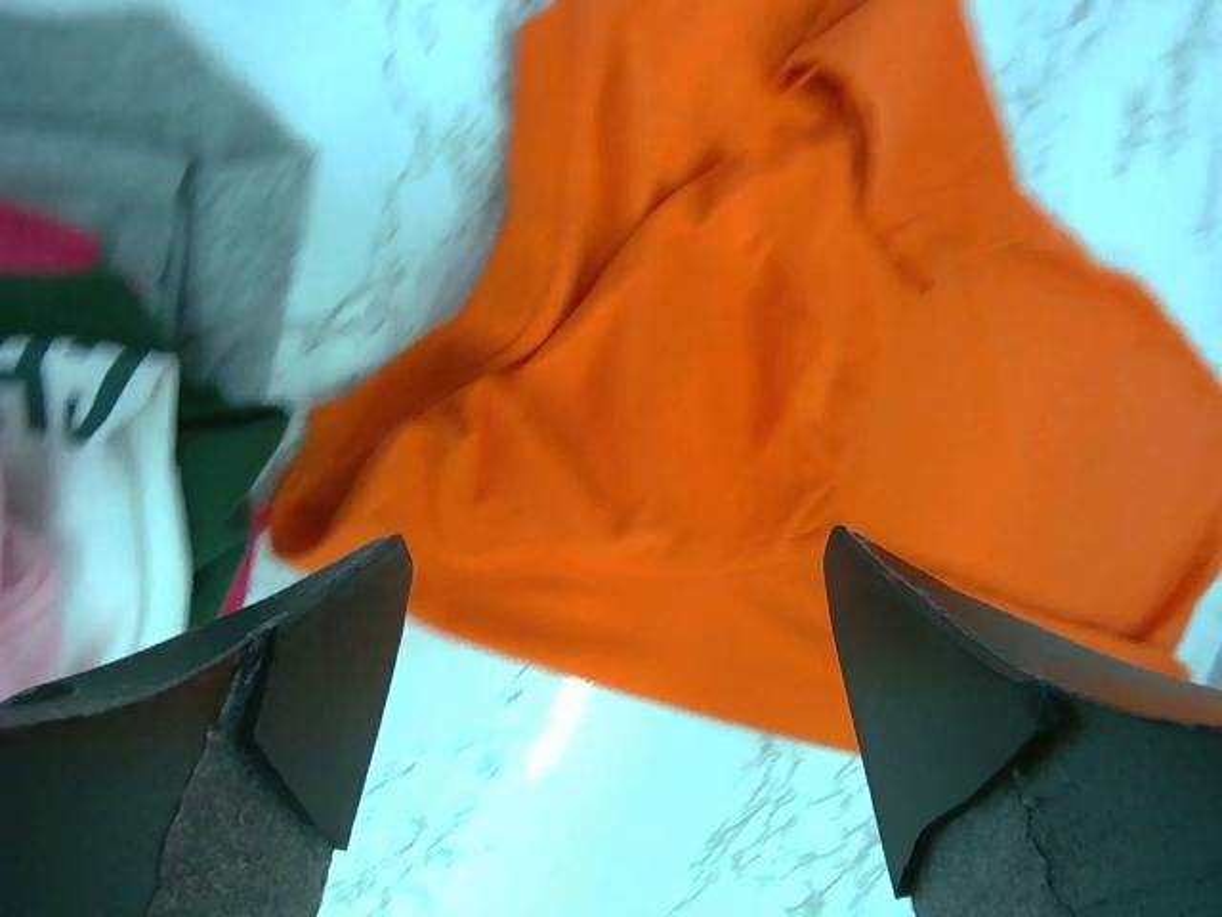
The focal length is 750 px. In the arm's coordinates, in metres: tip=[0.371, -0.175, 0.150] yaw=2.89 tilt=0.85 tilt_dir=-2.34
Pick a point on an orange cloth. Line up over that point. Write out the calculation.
Orange cloth: pixel (774, 310)
Where the gripper would land: (452, 471)
Error right in the picture ≈ 0.136 m
Error up in the picture ≈ 0.052 m
Picture right, in the arm's axes = (cos(yaw), sin(yaw)) = (cos(2.89), sin(2.89)) = (-0.969, 0.249)
Picture up, in the arm's axes = (-sin(yaw), cos(yaw)) = (-0.249, -0.969)
Move = error right × picture right + error up × picture up = 0.136 × (-0.969, 0.249) + 0.052 × (-0.249, -0.969) = (-0.145, -0.017) m
Goal = tip + move = (0.371, -0.175) + (-0.145, -0.017) = (0.226, -0.192) m
Distance to move = √((-0.145)² + (-0.017)²) = 0.146 m
Lined up before the move (within 0.02 m)? 0.146 ≥ 0.02, so no
